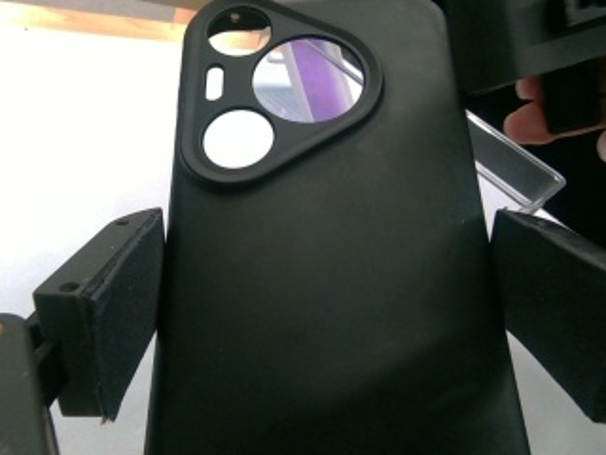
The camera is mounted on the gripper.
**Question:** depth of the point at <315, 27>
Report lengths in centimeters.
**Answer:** 11.6 cm.

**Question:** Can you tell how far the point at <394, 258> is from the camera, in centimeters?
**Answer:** 9.3 cm.

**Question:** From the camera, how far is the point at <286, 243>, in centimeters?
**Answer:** 9.5 cm.

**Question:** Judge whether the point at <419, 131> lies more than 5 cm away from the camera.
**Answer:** Yes.

